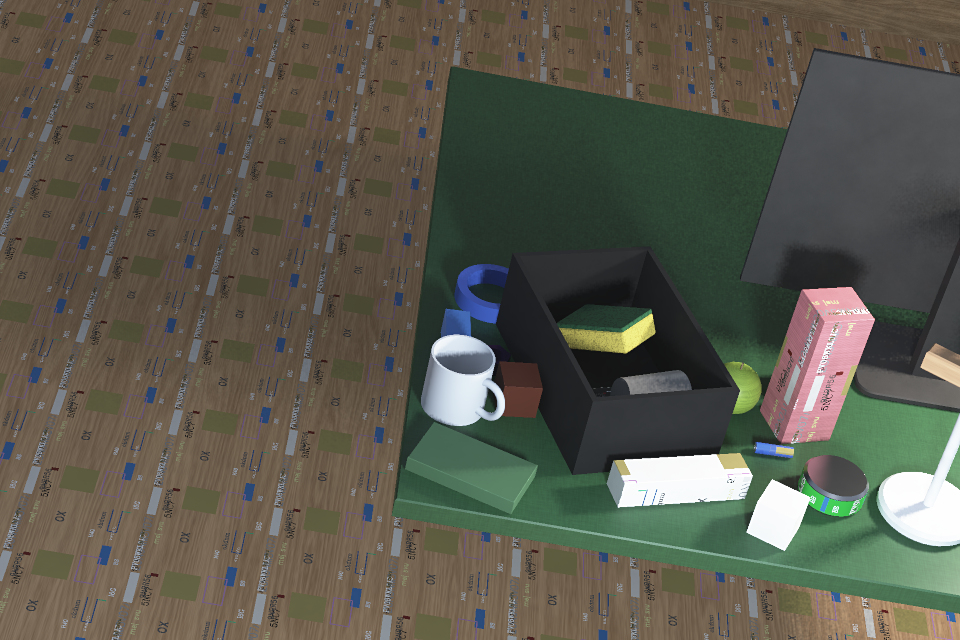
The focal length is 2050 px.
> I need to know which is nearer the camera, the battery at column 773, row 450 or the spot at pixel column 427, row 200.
The battery at column 773, row 450
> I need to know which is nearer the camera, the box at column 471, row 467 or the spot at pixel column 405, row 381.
The box at column 471, row 467
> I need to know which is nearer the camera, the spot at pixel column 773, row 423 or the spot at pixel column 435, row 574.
The spot at pixel column 773, row 423
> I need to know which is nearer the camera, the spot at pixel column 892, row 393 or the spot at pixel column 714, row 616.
The spot at pixel column 892, row 393
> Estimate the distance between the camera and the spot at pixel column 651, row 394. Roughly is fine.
2.5 m
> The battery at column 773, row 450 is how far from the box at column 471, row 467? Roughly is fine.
0.4 m
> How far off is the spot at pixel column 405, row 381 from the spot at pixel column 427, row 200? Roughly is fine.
0.6 m
